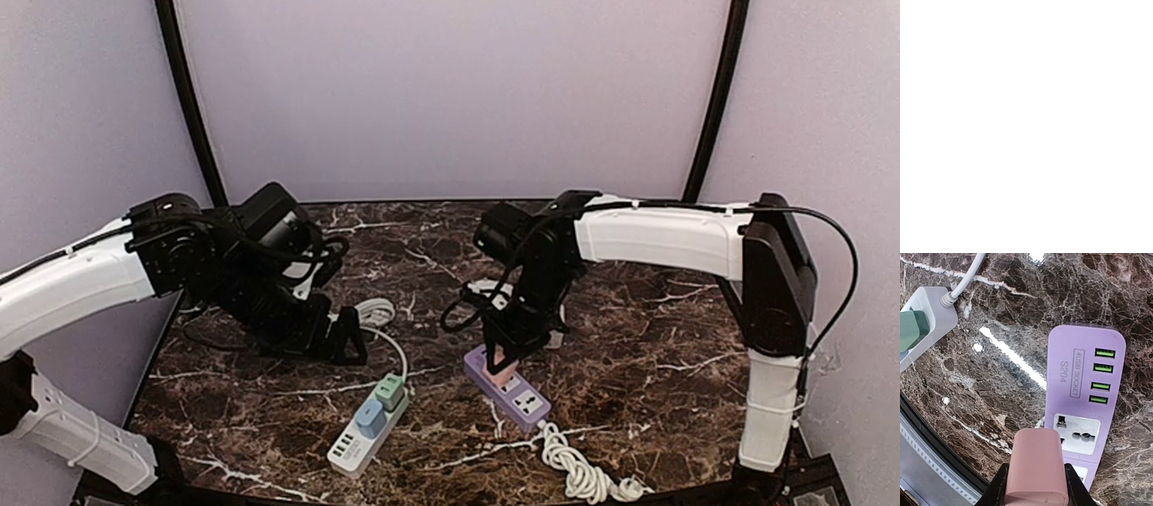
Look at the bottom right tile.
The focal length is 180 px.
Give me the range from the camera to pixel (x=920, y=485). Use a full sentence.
In camera coordinates, pixel (x=920, y=485) has a depth of 16.1 inches.
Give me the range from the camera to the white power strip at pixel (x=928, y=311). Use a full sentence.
In camera coordinates, the white power strip at pixel (x=928, y=311) has a depth of 5.5 inches.
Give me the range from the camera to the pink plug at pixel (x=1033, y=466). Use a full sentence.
In camera coordinates, the pink plug at pixel (x=1033, y=466) has a depth of 2.8 inches.
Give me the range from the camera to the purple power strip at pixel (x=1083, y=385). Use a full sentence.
In camera coordinates, the purple power strip at pixel (x=1083, y=385) has a depth of 4.4 inches.
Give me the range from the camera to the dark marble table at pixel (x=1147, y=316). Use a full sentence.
In camera coordinates, the dark marble table at pixel (x=1147, y=316) has a depth of 4.2 inches.
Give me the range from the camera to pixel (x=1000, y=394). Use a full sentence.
In camera coordinates, pixel (x=1000, y=394) has a depth of 7.0 inches.
